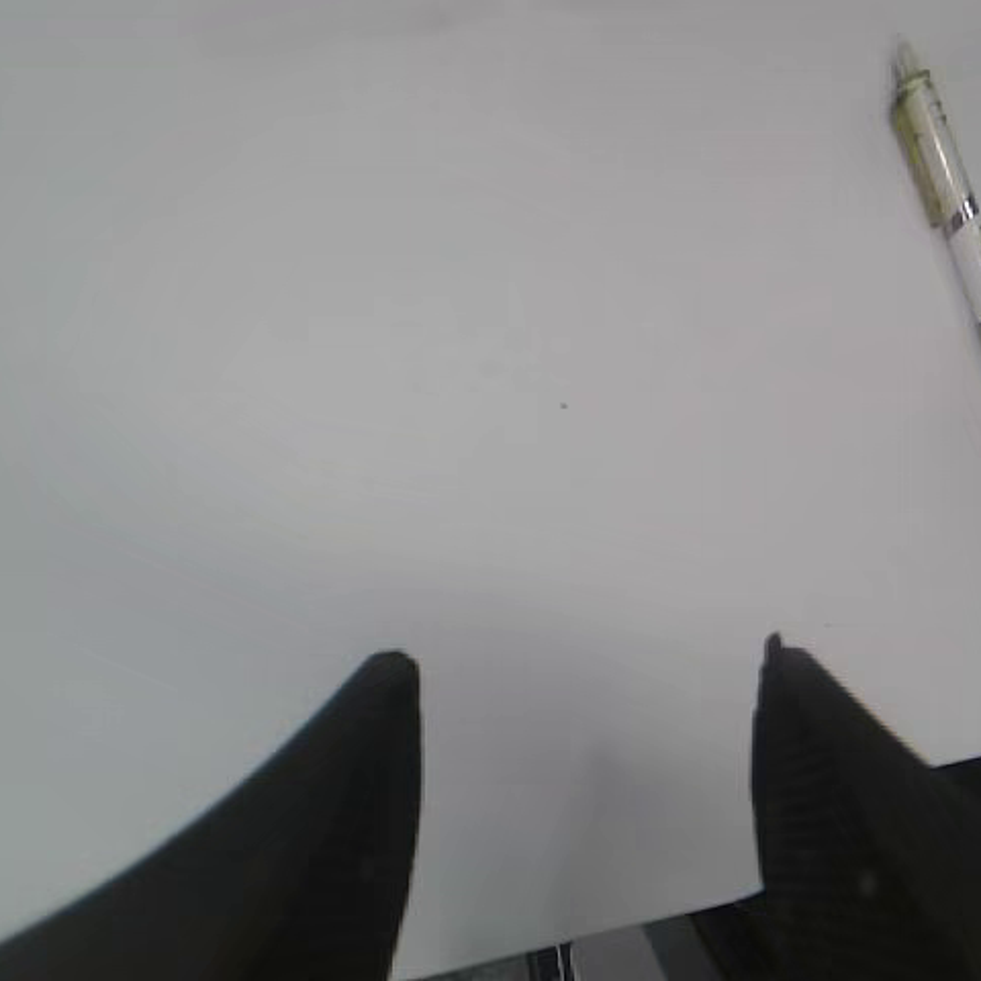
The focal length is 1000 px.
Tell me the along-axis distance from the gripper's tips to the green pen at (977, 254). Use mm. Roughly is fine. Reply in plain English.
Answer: 222 mm from the fingertips.
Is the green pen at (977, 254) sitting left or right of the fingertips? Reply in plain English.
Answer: Right for the green pen at (977, 254).
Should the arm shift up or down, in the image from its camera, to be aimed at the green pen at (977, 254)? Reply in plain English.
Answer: Direction: up.
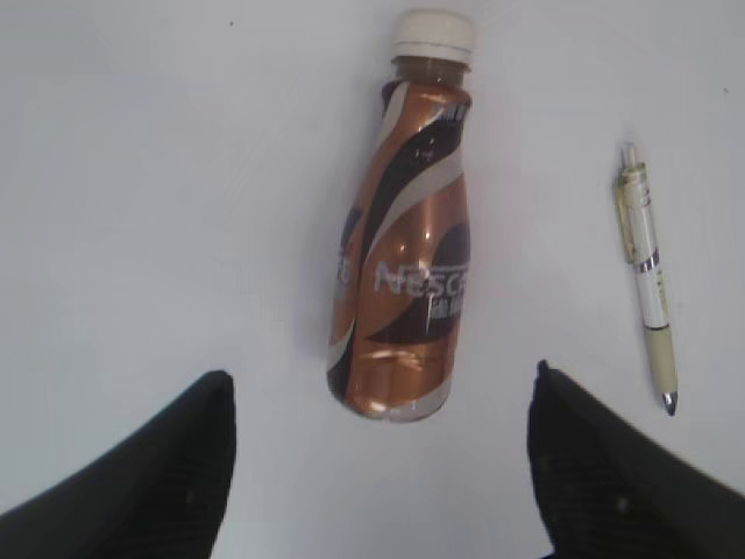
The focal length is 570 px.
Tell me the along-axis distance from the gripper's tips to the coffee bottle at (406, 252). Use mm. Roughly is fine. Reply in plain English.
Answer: 109 mm from the fingertips.
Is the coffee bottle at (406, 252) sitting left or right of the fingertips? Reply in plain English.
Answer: Right for the coffee bottle at (406, 252).
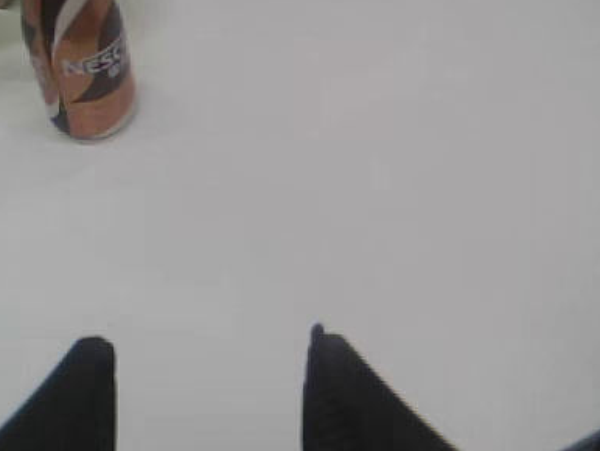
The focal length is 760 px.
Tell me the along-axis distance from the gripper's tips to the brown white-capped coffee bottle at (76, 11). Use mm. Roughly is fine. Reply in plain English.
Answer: 312 mm from the fingertips.
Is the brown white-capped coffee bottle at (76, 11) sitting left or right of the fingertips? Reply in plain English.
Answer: Left for the brown white-capped coffee bottle at (76, 11).
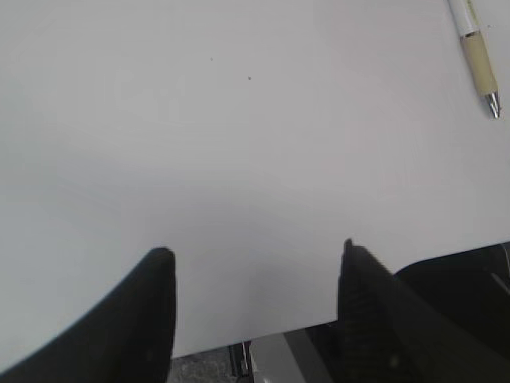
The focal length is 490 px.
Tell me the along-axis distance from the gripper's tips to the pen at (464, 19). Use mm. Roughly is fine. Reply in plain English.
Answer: 216 mm from the fingertips.
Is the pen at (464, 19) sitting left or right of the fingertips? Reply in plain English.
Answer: Right for the pen at (464, 19).
